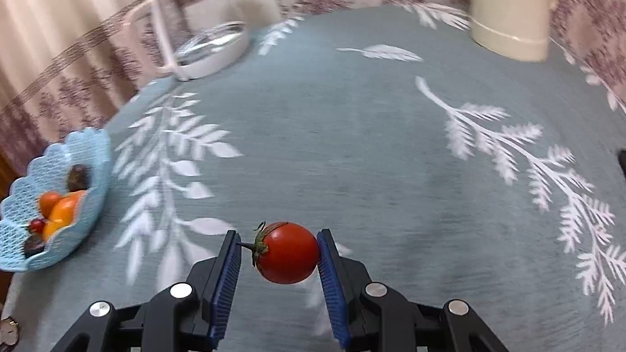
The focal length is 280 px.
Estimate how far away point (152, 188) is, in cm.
26.2
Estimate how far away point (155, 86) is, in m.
0.48
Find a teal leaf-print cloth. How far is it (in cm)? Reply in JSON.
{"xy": [371, 149], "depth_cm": 20.7}
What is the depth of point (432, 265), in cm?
13.2
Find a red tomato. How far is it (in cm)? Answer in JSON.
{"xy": [288, 253], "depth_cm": 10.6}
